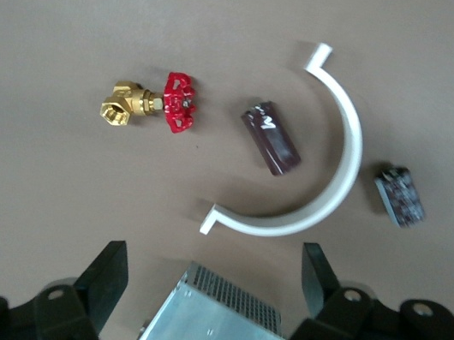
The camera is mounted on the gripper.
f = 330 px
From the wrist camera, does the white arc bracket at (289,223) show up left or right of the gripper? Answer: right
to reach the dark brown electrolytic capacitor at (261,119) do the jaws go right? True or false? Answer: true
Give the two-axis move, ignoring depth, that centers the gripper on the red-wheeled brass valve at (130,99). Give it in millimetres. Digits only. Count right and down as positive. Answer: (-77, -84)
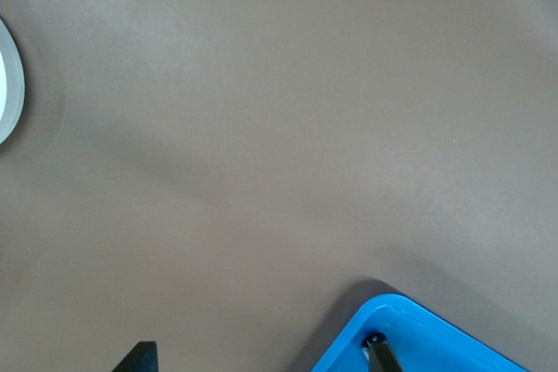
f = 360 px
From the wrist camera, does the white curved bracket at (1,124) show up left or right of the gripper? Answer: left
